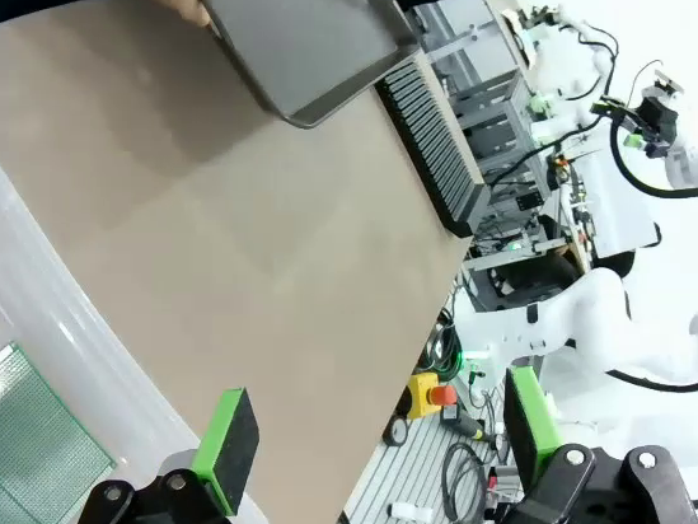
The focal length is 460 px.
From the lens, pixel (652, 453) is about 8.4 centimetres away.
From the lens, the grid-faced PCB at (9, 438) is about 23.6 centimetres away.
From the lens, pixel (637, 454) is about 8.5 centimetres away.
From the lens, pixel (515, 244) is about 296.7 centimetres away.
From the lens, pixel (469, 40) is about 212.5 centimetres away.
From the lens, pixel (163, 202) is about 38.4 centimetres away.
